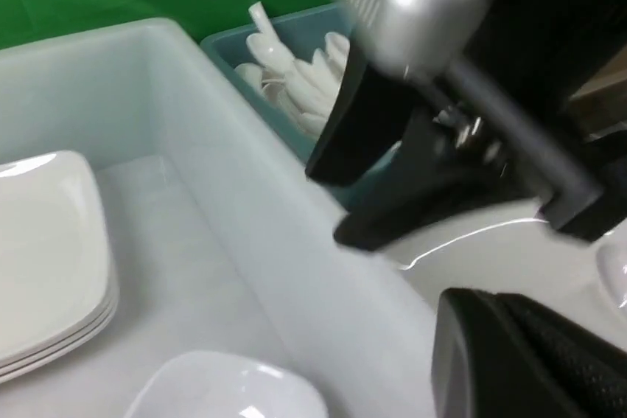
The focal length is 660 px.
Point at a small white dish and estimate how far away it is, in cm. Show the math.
Position in the image: (210, 383)
Opposite edges: (146, 384), (310, 384)
Size in the image = 310 - 146 = 164 px
Physical size: about 10.8 cm
Depth = focal length * physical size / size in the image = 660 * 10.8 / 164 = 43.5 cm
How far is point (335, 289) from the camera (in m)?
0.422
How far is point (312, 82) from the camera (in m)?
0.691
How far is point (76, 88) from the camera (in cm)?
67.8
